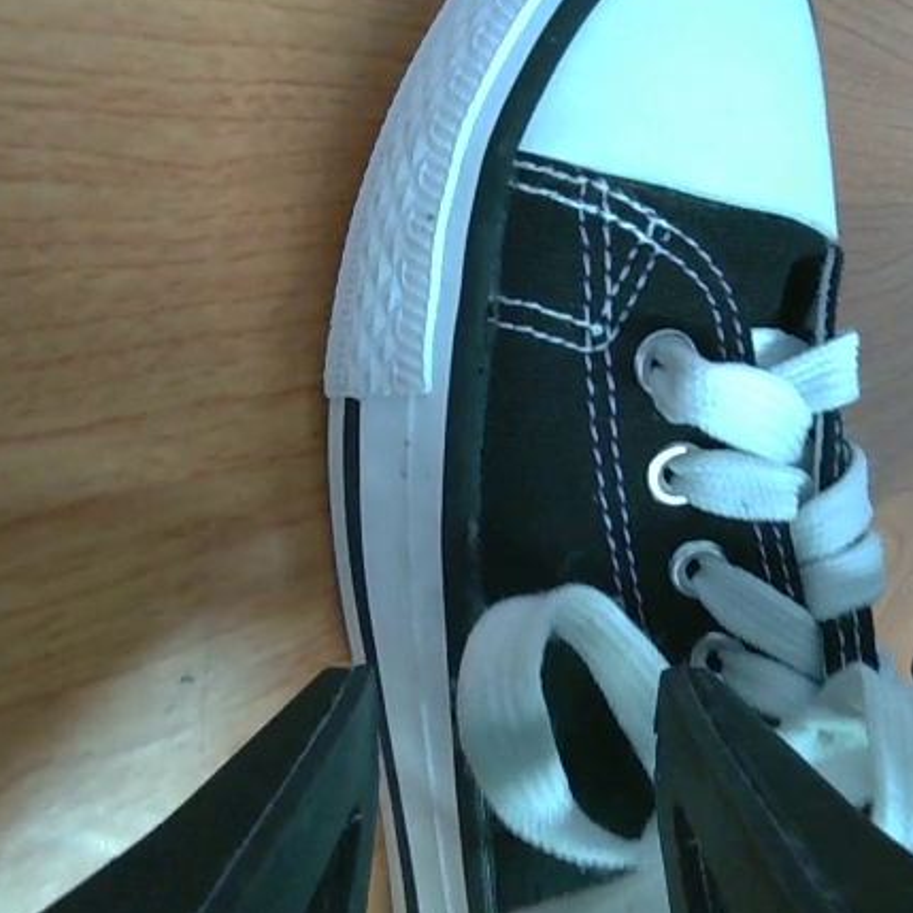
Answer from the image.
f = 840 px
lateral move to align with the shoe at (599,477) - 11 millimetres to the right.
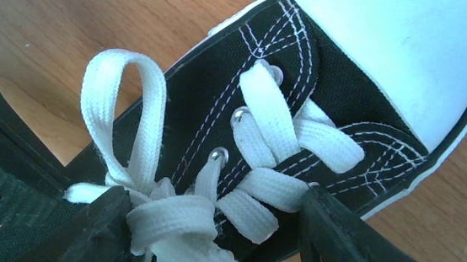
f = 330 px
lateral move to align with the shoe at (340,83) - 39 millimetres to the right.
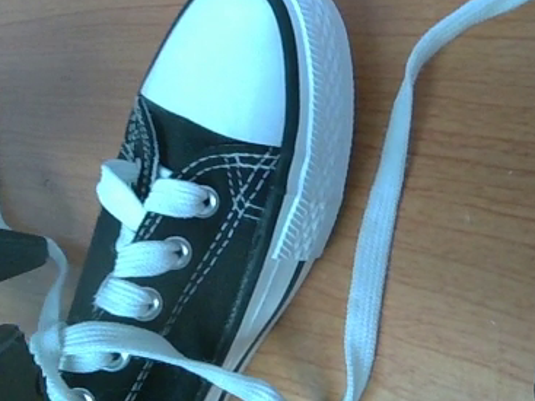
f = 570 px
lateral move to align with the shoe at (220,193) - 19 millimetres to the left.
